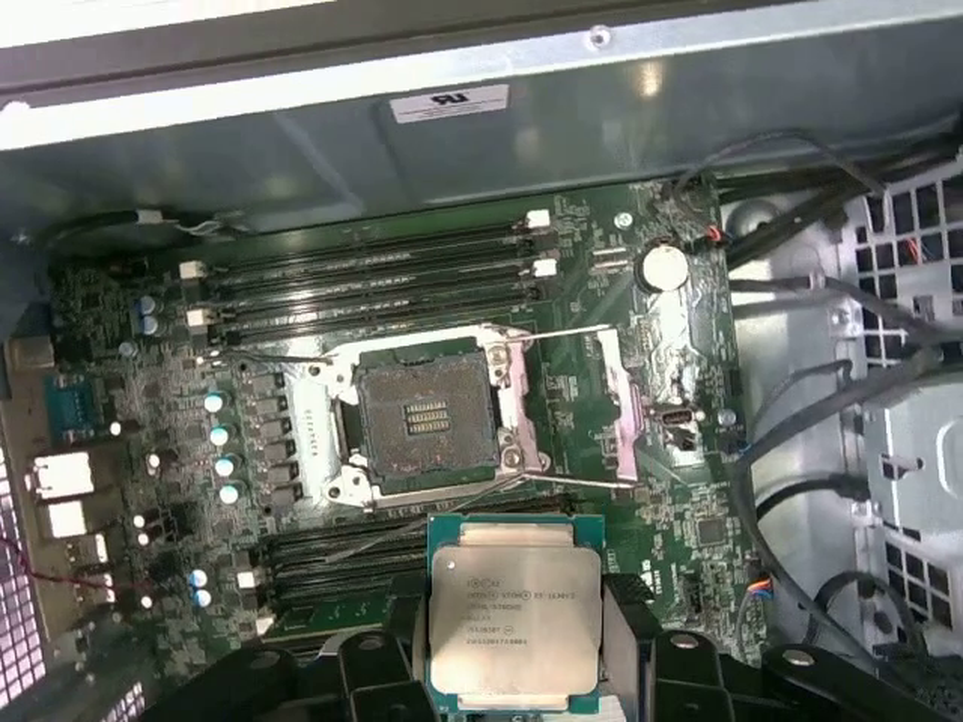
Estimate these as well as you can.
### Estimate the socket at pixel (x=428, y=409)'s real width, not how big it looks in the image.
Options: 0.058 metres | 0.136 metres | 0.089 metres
0.058 metres

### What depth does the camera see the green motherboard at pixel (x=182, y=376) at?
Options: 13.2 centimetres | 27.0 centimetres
27.0 centimetres

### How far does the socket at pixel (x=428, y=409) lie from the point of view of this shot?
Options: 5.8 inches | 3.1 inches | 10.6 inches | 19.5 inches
10.6 inches

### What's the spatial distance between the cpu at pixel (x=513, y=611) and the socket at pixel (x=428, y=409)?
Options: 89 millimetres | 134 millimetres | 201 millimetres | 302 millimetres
134 millimetres

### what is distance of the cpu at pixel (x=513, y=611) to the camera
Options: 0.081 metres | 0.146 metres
0.146 metres

